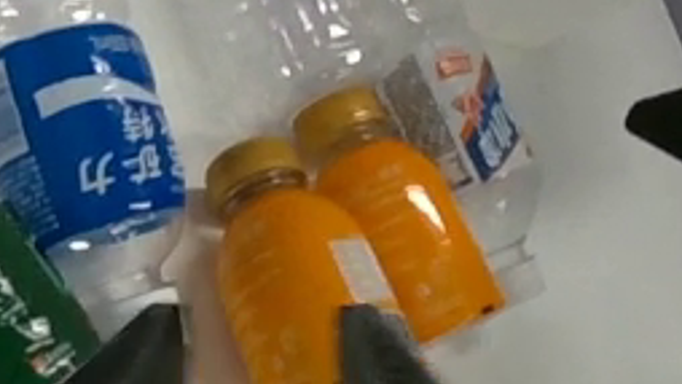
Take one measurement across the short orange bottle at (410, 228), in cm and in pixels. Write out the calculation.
Physical size ≈ 11.7 cm
Edge pixels: (325, 99), (471, 321)
Size in the image = √((471 - 325)² + (321 - 99)²) = 266 px
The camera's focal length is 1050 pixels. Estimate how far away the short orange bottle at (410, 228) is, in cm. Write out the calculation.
Distance = focal length · physical size / size in the image = 1050 · 11.7 / 266 = 46.2 cm
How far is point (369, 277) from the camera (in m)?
0.394
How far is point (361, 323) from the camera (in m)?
0.133
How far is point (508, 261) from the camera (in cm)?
48.7
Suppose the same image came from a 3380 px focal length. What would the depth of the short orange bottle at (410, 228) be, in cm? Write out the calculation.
Distance = focal length · physical size / size in the image = 3380 · 11.7 / 266 = 148.7 cm
